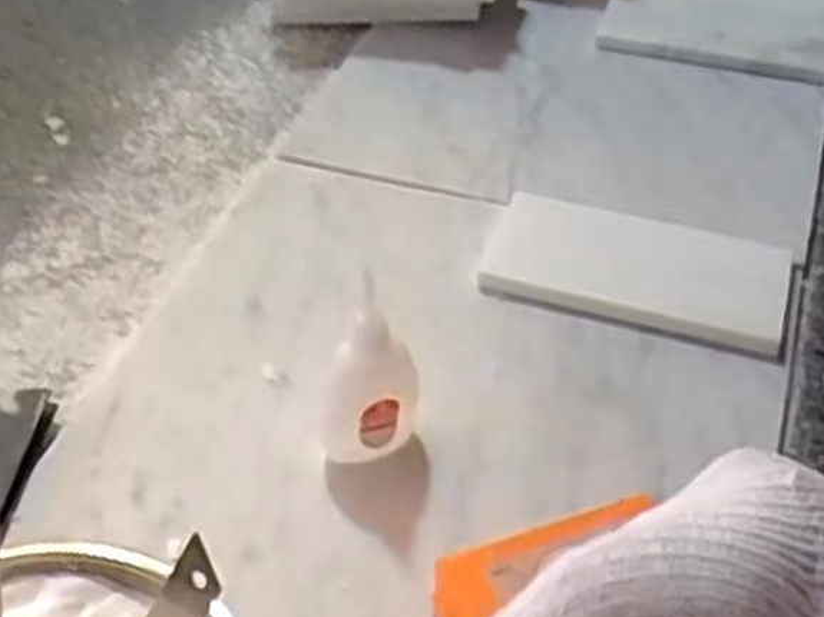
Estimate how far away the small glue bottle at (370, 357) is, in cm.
49.9
